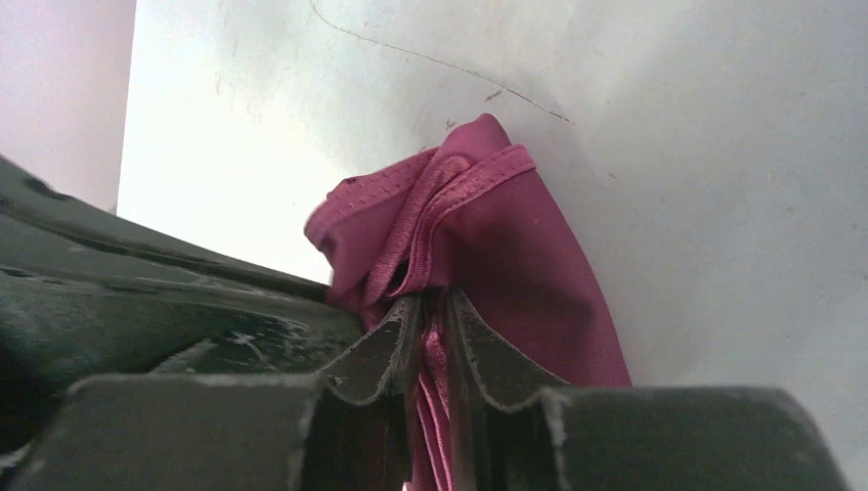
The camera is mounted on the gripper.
Operator: In 3D, how far are the fingertips from the cloth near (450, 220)?
Robot: 3.8 cm.
